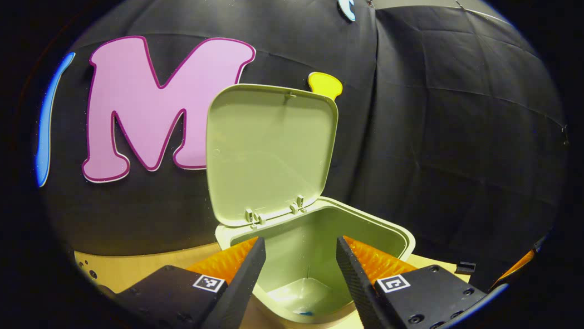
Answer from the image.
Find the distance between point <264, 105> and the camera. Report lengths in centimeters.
19.3 cm
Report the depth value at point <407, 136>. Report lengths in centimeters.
66.1 cm
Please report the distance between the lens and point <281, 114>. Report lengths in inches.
8.3 in
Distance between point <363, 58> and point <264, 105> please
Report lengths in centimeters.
67.7 cm
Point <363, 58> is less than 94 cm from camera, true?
yes
